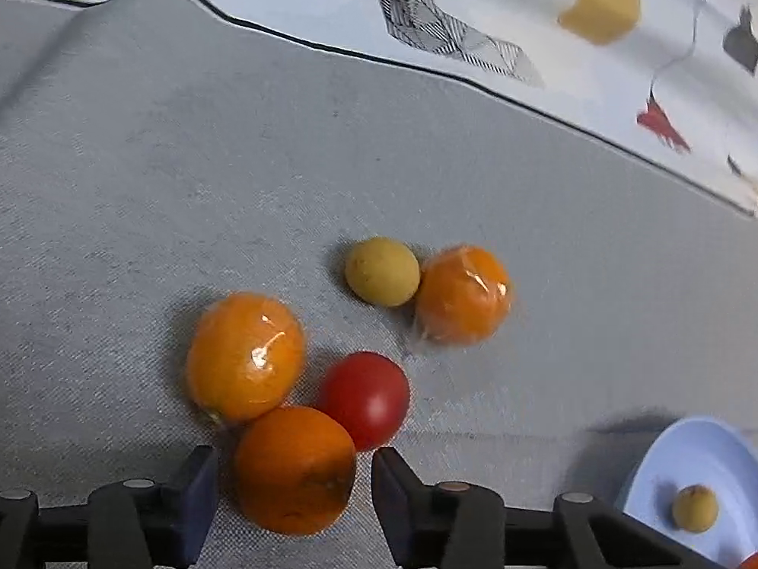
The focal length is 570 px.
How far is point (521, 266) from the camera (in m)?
0.265
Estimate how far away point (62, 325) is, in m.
0.174
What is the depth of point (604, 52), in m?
0.382
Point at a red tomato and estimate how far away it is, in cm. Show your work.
Position in the image: (367, 396)
Endpoints: (336, 364), (398, 429)
Span in pixels = √((398 − 336)² + (429 − 364)²) = 90 px
Physical span ≈ 3.0 cm
Depth = focal length × physical span / span in pixels = 570 × 3.0 / 90 = 19.0 cm
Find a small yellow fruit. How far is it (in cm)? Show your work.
Position in the image: (380, 269)
Endpoints: (346, 259), (419, 284)
Span in pixels = √((419 − 346)² + (284 − 259)²) = 77 px
Physical span ≈ 2.9 cm
Depth = focal length × physical span / span in pixels = 570 × 2.9 / 77 = 21.5 cm
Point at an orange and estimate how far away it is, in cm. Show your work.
Position in the image: (295, 461)
Endpoints: (278, 532), (309, 407)
Span in pixels = √((309 − 278)² + (532 − 407)²) = 129 px
Physical span ≈ 3.7 cm
Depth = focal length × physical span / span in pixels = 570 × 3.7 / 129 = 16.3 cm
